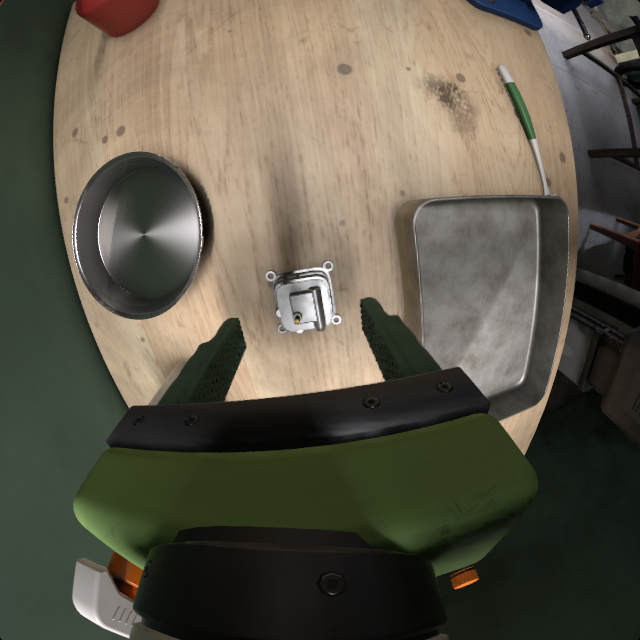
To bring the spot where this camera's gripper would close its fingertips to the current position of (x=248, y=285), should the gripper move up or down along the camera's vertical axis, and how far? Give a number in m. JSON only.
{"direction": "up", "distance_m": 0.035}

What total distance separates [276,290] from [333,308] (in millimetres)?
59

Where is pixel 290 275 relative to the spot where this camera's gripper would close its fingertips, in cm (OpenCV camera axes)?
(-1.3, -4.2, 5.2)

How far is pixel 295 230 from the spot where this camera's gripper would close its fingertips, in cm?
9.4

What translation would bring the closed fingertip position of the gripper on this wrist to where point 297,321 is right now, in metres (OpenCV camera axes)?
(-0.005, -0.002, 0.027)

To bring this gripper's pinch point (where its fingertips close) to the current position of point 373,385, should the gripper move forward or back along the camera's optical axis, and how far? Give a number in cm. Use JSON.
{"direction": "back", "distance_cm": 11.1}

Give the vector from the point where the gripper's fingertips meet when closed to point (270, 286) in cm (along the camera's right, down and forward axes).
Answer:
(-3.3, -3.4, 6.4)

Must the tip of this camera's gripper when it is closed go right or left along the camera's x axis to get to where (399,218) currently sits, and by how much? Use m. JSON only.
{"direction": "right", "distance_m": 0.080}

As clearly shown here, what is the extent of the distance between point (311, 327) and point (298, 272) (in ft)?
0.17

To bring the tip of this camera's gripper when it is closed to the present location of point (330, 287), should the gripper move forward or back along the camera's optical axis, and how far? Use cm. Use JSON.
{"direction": "forward", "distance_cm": 6.4}

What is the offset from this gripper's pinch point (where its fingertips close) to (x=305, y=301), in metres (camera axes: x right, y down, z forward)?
(0.001, -0.018, 0.034)

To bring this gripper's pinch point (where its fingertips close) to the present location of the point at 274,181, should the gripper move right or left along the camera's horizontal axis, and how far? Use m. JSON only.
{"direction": "left", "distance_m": 0.027}

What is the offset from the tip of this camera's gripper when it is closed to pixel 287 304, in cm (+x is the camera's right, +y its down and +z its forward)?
(-1.5, -1.6, 4.5)

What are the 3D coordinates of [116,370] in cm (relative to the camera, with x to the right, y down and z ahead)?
(-26.2, 6.5, 27.8)

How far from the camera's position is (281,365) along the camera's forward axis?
281 mm

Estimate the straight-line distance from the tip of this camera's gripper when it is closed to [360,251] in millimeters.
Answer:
99

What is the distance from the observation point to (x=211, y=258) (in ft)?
0.78

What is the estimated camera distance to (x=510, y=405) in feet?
0.93

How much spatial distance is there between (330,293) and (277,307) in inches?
1.91

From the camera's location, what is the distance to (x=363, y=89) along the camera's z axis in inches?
7.17
